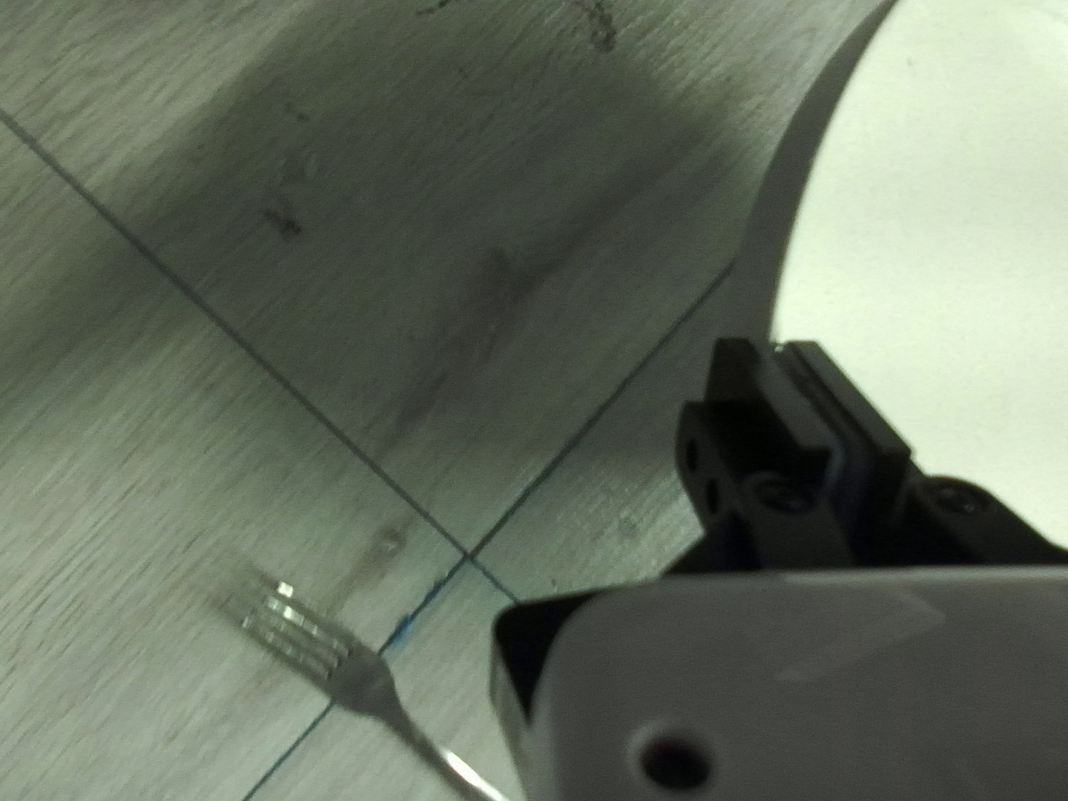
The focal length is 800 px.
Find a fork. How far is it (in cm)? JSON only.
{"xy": [315, 646], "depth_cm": 28.5}
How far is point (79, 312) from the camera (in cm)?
26.1
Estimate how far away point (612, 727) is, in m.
0.07
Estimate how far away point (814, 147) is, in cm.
17.0
